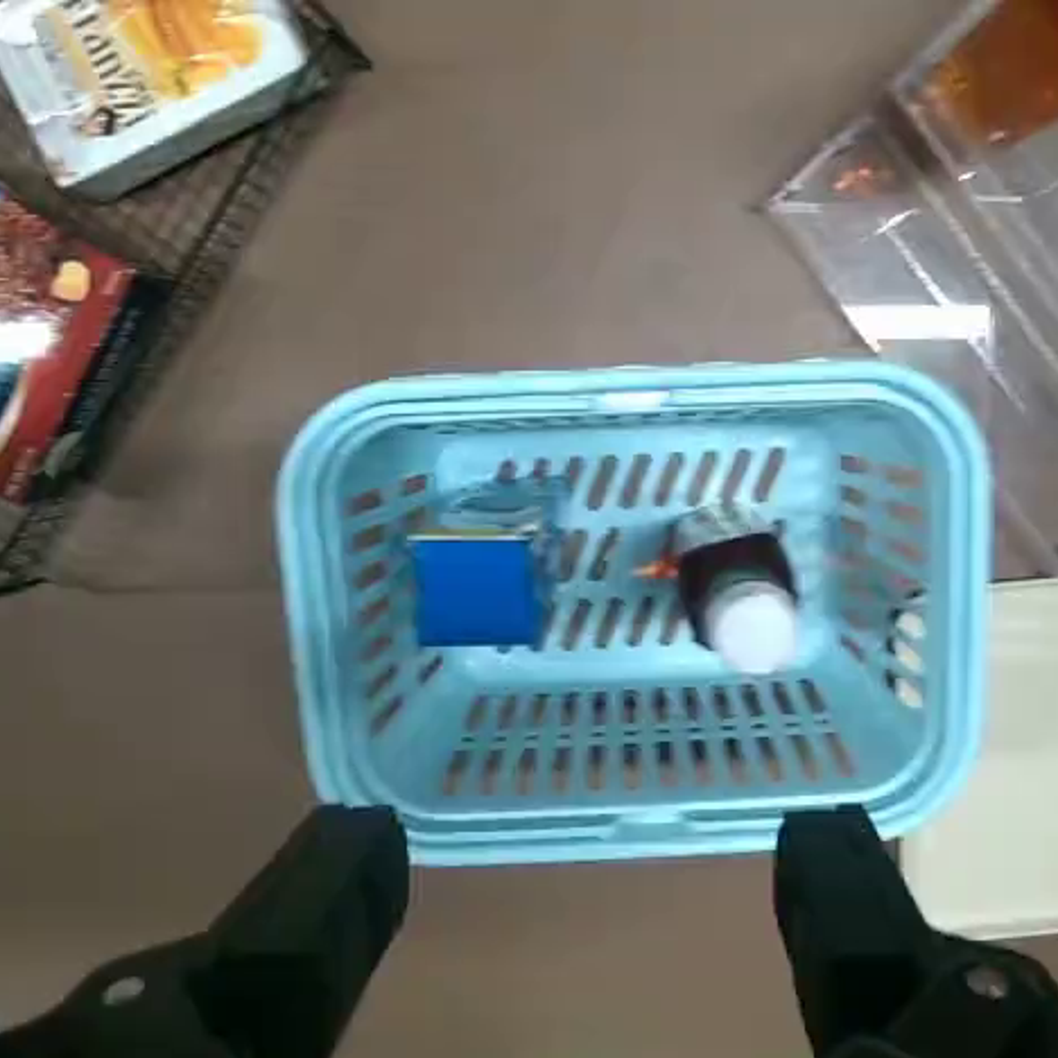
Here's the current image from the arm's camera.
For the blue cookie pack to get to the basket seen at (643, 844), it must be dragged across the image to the right.
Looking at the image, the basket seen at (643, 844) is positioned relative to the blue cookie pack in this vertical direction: down.
